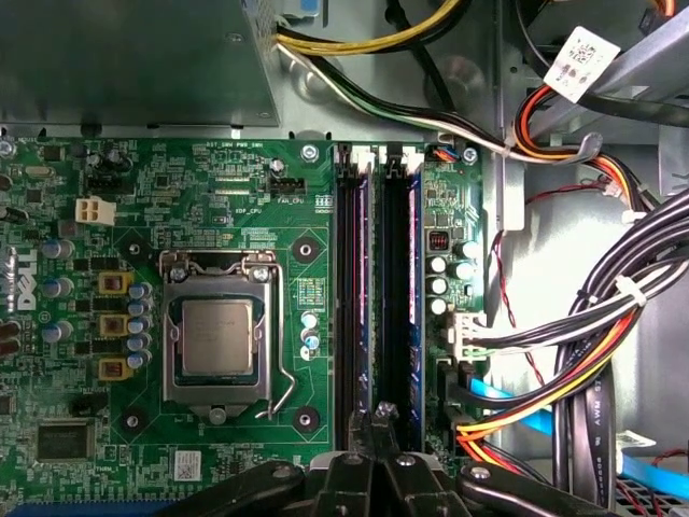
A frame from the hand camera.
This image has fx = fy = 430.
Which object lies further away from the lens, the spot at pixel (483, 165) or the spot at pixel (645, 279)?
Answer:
The spot at pixel (483, 165).
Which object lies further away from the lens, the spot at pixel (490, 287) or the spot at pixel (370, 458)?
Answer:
The spot at pixel (490, 287).
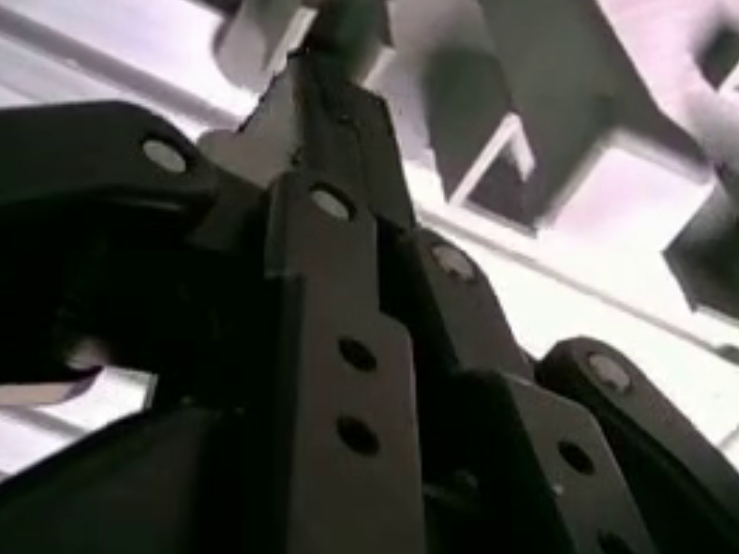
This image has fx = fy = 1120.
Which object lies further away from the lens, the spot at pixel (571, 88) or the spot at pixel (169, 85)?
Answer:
The spot at pixel (169, 85).
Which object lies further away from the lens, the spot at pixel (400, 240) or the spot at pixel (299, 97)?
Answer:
The spot at pixel (299, 97).
